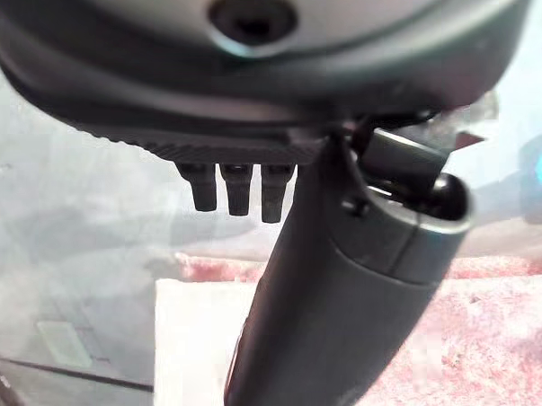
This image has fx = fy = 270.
For pixel (108, 63) and pixel (518, 56), whose distance to the camera is larger?
Answer:
I think pixel (518, 56).
Find the distance between pixel (70, 18) and the camera.
Answer:
Roughly 4.1 cm from the viewpoint.
In this picture, how far from the camera is pixel (211, 112)?
Answer:
5.2 cm.
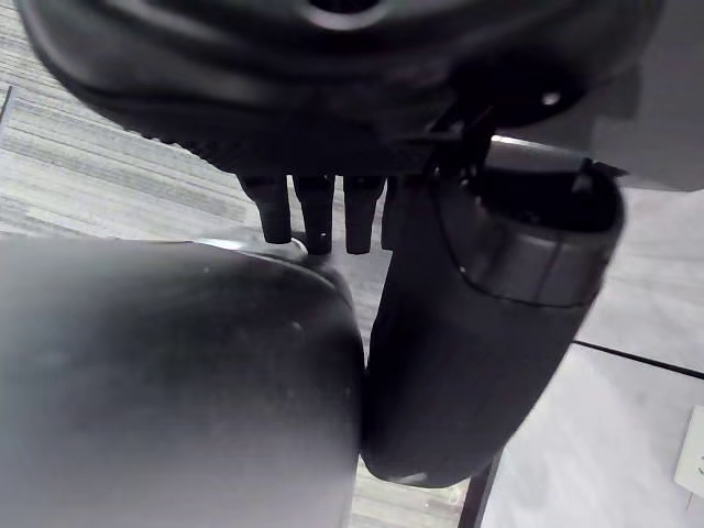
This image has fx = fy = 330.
For pixel (201, 124) and pixel (257, 261), whose distance to the camera is larger?
Answer:
I think pixel (257, 261).
Find the distance between pixel (327, 301) and the camera.
Answer:
Roughly 8.4 cm from the viewpoint.
In this picture, how far from the camera is pixel (651, 41)?
Answer:
4.0 cm.
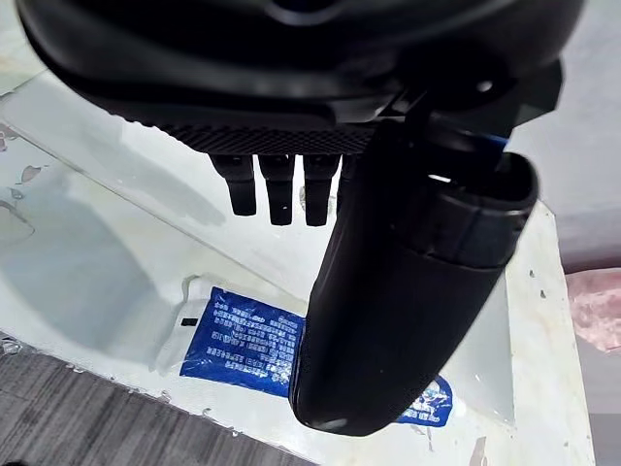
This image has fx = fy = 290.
For pixel (223, 363) and pixel (375, 71), whose distance to the camera is larger?
Answer:
I think pixel (223, 363).
Find the distance between pixel (7, 270) and the camera.
Answer:
Roughly 13.7 cm from the viewpoint.
In this picture, how far from the camera is pixel (592, 180)?
Answer:
47.5 cm.
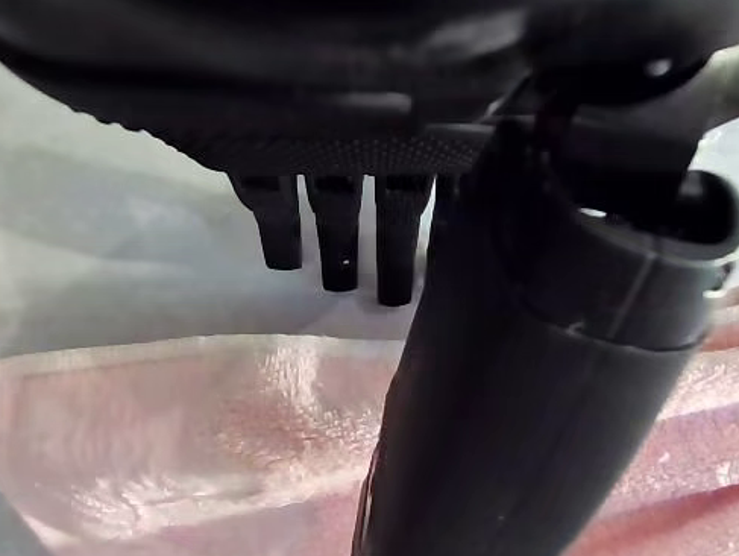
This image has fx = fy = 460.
For pixel (31, 189) and pixel (25, 412), whose distance to the camera is larger?
Answer:
I think pixel (31, 189).
Find the distance between pixel (685, 423) and the camera.
Answer:
Roughly 13.7 cm from the viewpoint.
In this picture, how far from the camera is pixel (150, 375)?
Answer:
15.5 cm.
